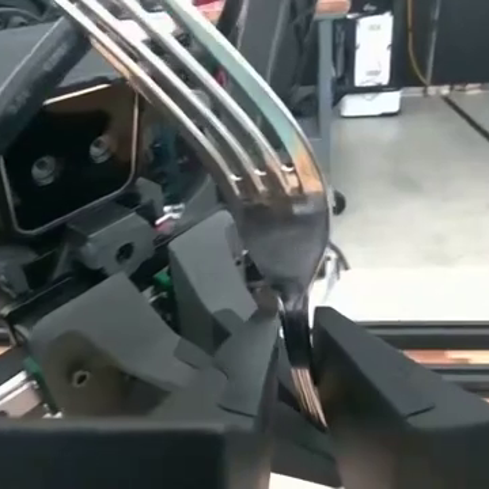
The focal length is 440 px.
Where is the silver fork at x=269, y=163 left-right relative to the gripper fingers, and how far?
0.6cm to the left
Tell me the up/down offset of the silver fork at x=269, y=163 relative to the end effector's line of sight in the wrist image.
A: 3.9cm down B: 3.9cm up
B
